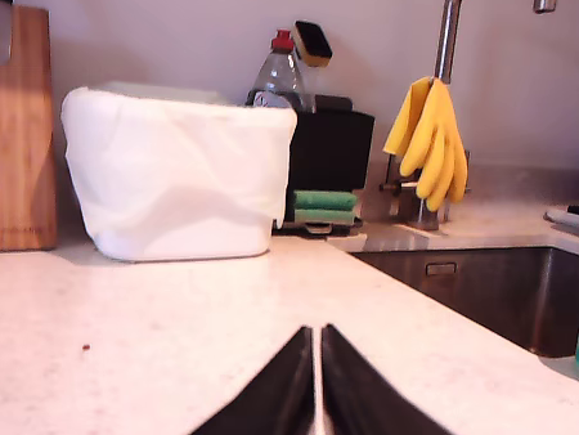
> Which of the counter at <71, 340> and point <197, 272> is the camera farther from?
point <197, 272>
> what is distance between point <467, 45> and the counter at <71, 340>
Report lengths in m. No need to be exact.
about 0.91 meters
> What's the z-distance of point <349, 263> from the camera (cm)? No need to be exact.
about 72 centimeters
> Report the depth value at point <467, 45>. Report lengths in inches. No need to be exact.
about 42 inches
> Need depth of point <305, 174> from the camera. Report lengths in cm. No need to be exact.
about 84 centimeters
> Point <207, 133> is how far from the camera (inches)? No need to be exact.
about 25 inches
